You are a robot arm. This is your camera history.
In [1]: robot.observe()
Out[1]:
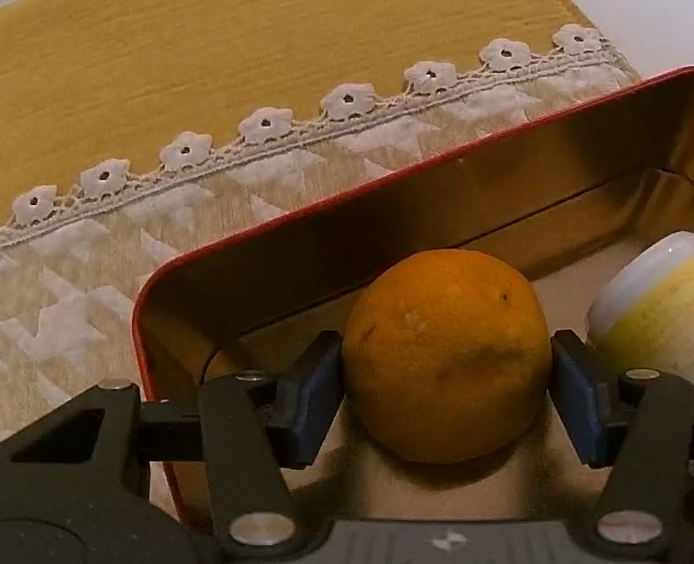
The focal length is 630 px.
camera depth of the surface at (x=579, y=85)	0.233 metres.
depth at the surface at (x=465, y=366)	0.129 metres.
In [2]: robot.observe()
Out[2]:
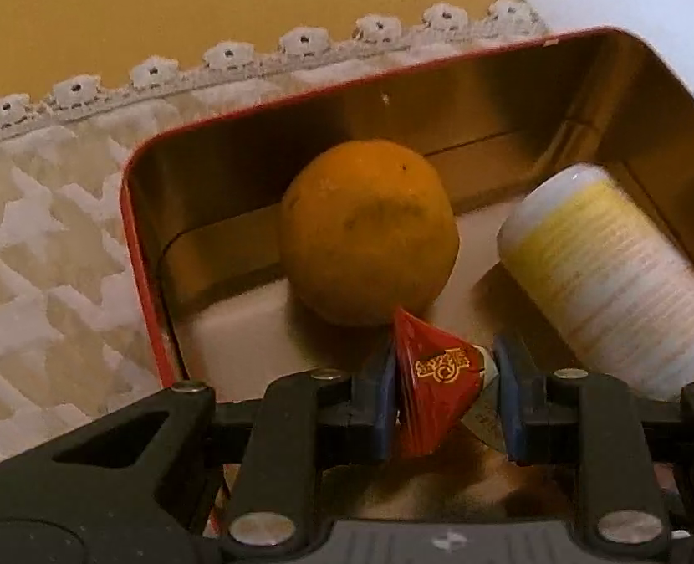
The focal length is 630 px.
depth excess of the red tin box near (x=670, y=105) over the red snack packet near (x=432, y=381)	0.057 metres.
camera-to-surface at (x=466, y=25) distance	0.275 metres.
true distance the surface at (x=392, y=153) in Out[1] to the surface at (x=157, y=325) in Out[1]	0.118 metres.
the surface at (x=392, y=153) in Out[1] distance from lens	0.230 metres.
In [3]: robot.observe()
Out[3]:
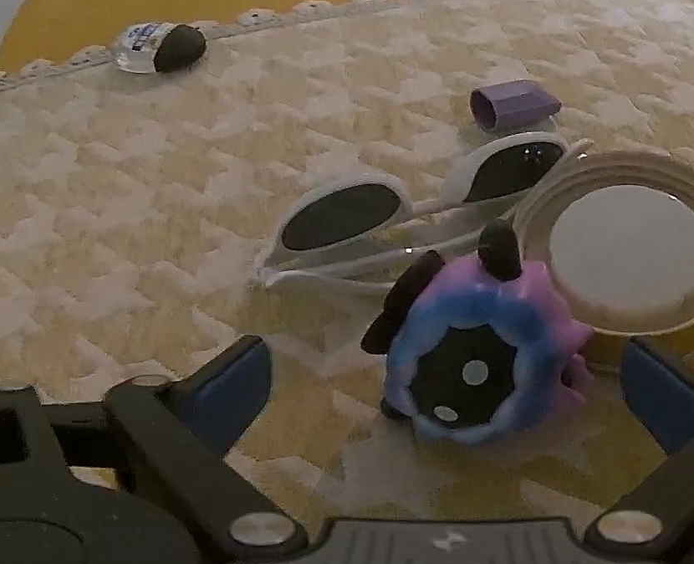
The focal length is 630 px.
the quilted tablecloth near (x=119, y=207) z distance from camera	0.245 metres.
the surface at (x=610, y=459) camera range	0.163 metres.
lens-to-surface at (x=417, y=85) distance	0.286 metres.
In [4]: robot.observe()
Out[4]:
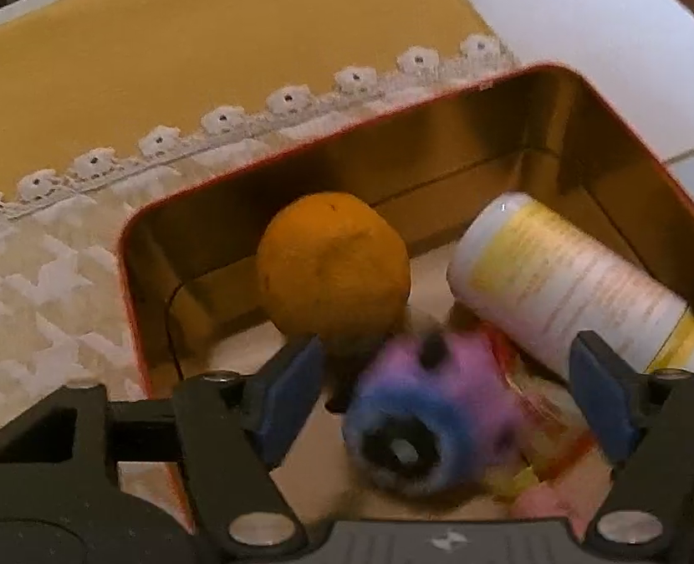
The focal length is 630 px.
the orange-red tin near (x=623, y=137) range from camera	0.202 metres.
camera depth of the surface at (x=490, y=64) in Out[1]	0.244 metres.
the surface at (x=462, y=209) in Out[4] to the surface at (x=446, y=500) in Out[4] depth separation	0.054 metres.
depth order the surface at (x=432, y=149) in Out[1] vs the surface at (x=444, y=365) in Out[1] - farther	The surface at (x=432, y=149) in Out[1].
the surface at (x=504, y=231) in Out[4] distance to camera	0.199 metres.
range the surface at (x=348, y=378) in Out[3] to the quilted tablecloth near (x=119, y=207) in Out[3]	0.124 metres.
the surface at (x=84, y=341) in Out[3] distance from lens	0.204 metres.
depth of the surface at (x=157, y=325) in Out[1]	0.149 metres.
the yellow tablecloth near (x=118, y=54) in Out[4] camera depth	0.334 metres.
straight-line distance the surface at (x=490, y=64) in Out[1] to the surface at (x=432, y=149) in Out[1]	0.051 metres.
